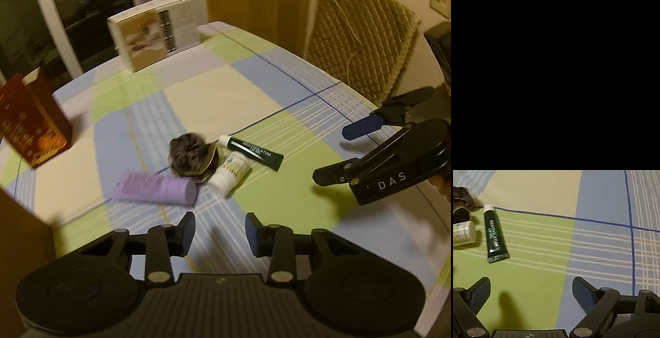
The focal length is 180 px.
Q1. What's the camera depth reading for the dark scrunchie seen at x=455, y=206?
A1. 20.1 cm.

Q2. What's the length of the vector from the dark scrunchie seen at x=455, y=206 to the small white bottle seen at x=457, y=233?
A2. 3.9 cm.

Q3. At what distance from the camera does the small white bottle seen at x=457, y=233 appear?
A3. 19.3 cm.

Q4. How far away does the dark green tube seen at x=494, y=236 sit from the point where this was shot?
A4. 20.9 cm.

Q5. Compute the depth of point x=459, y=216 in camera coordinates.
A5. 20.9 cm.

Q6. Tell me which of point x=612, y=213 and point x=457, y=255 is more distant from the lens.
A6. Point x=612, y=213.

Q7. Depth to point x=650, y=241, please.
A7. 21.5 cm.

Q8. What depth would a depth sensor at the camera report for point x=609, y=251?
A8. 20.9 cm.

